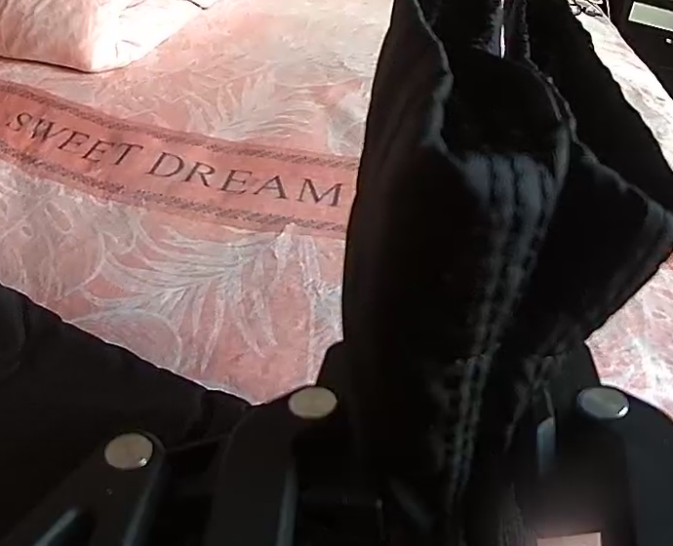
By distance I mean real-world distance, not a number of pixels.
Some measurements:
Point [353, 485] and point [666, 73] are 188.5 centimeters apart.
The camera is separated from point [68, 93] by 69.3 centimeters.
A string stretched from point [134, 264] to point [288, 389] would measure 17.9 centimeters.
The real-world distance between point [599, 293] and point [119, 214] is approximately 53.7 centimeters.
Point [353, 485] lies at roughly 8.1 centimeters from the camera.
